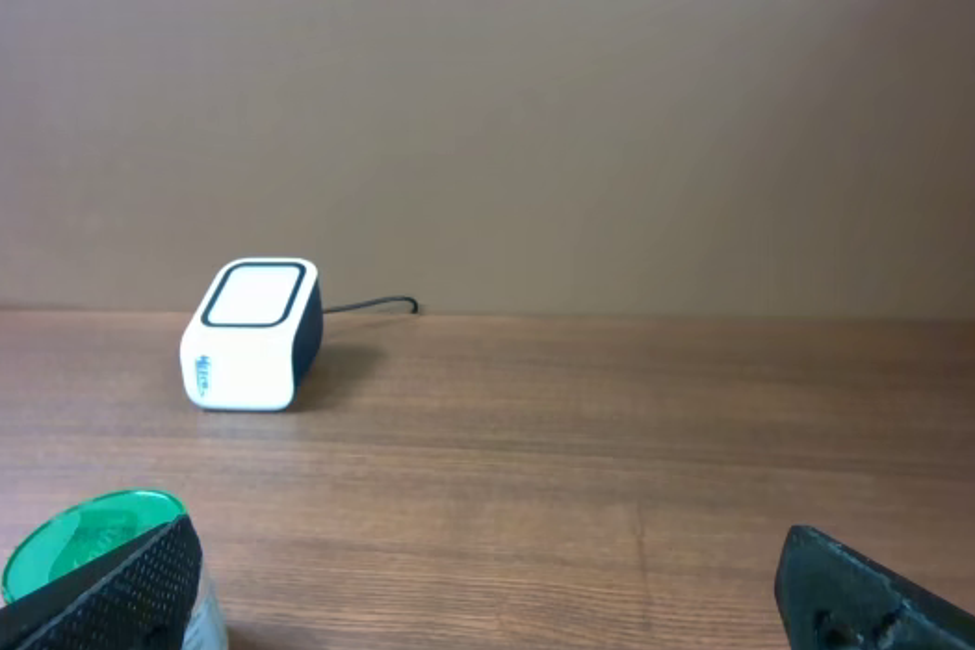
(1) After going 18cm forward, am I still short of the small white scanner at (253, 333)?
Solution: yes
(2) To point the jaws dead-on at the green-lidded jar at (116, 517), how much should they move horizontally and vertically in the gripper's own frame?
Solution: 15.7cm left, 10.4cm down
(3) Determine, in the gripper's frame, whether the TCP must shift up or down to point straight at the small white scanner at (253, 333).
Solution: down
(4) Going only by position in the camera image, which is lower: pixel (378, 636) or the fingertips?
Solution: pixel (378, 636)
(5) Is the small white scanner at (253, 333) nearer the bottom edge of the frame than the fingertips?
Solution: no
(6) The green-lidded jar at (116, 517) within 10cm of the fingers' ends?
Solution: no
